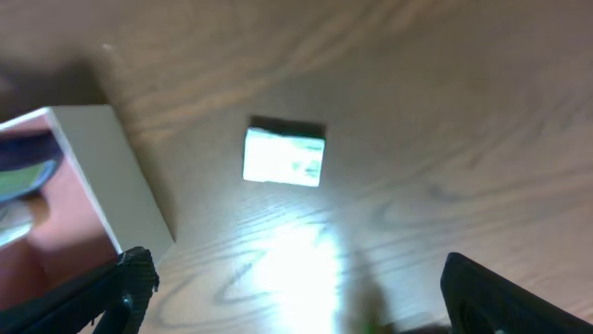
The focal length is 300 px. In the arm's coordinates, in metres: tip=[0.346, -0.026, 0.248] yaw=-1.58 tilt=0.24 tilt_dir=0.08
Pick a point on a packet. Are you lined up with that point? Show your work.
Packet: pixel (283, 159)
Going straight down, the gripper lands at: (299, 156)
Error right in the picture ≈ -0.018 m
Error up in the picture ≈ -0.003 m
Picture right, in the arm's axes = (cos(yaw), sin(yaw)) = (cos(-1.58), sin(-1.58)) = (-0.009, -1.000)
Picture up, in the arm's axes = (-sin(yaw), cos(yaw)) = (1.000, -0.009)
Move = error right × picture right + error up × picture up = -0.018 × (-0.009, -1.000) + (-0.003) × (1.000, -0.009) = (-0.003, 0.018) m
Target = tip + move = (0.346, -0.026) + (-0.003, 0.018) = (0.343, -0.008) m
Length of the move = √((-0.003)² + 0.018²) = 0.018 m
Lined up (within 0.02 m)? 0.018 < 0.02, so yes
